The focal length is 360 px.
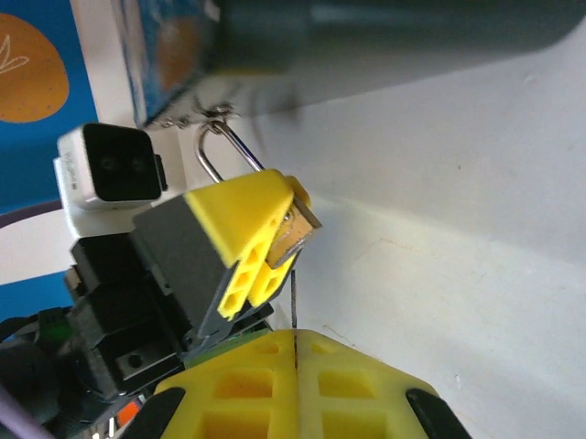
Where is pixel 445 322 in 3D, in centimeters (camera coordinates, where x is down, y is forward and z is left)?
(4.0, 13.5, -5.9)

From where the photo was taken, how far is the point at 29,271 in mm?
643

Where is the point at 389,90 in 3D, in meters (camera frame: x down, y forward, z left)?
(-0.049, 0.138, -0.038)

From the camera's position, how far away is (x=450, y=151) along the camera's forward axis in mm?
118

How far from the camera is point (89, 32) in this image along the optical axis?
24.02 inches

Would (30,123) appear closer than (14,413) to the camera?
No

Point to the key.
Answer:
(294, 297)

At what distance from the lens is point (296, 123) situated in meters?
0.216

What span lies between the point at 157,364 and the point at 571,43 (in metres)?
0.175

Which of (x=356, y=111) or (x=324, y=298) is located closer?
(x=356, y=111)

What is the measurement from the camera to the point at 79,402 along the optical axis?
0.195 meters

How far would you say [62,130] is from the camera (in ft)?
2.045

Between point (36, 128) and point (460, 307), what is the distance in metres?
0.713

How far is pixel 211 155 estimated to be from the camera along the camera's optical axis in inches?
17.65

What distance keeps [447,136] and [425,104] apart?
0.015 m

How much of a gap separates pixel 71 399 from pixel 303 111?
0.669 ft

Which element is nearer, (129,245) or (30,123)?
(129,245)

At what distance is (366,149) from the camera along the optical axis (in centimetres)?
15.8

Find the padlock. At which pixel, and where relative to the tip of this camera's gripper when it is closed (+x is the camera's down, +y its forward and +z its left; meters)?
[301, 228], offset (-0.030, 0.052, -0.003)
